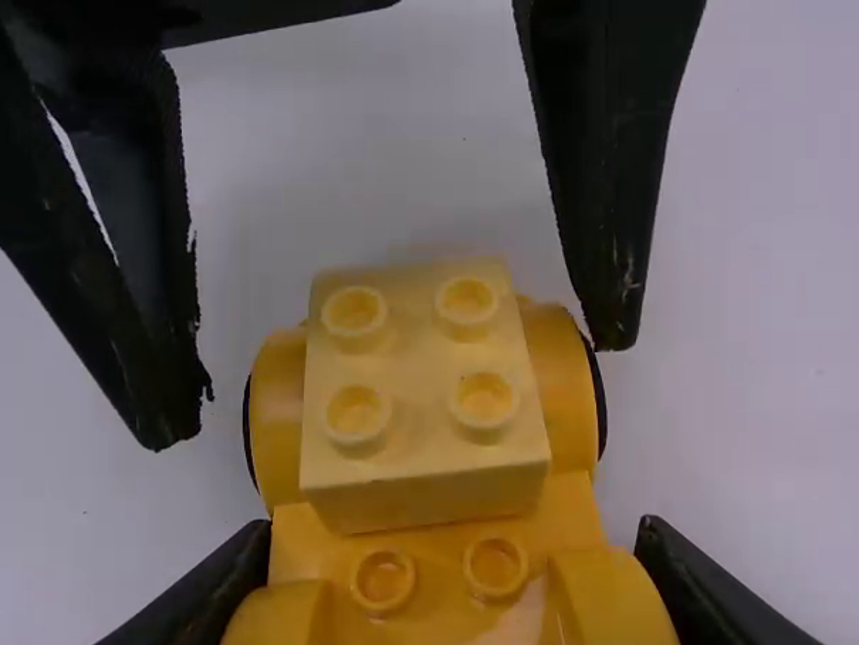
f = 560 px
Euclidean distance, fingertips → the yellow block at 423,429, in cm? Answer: Around 3.1 cm to the yellow block at 423,429.
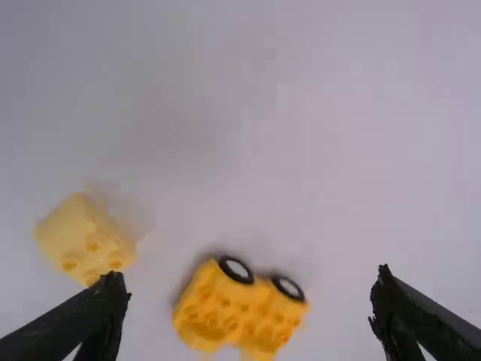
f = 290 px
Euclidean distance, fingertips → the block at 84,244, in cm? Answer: Around 11.1 cm to the block at 84,244.
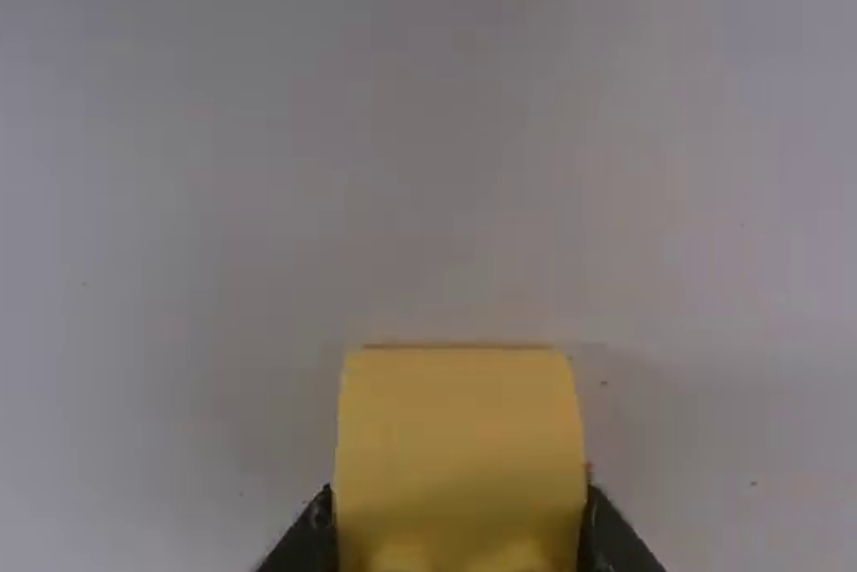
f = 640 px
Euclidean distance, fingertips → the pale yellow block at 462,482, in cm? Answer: Around 1.8 cm to the pale yellow block at 462,482.
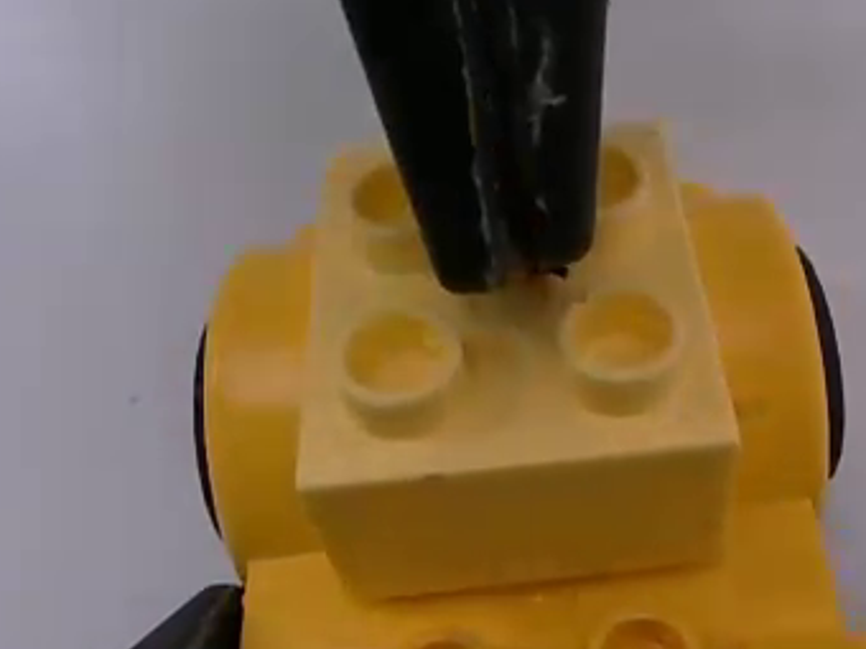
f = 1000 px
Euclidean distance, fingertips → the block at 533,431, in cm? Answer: Around 3.0 cm to the block at 533,431.
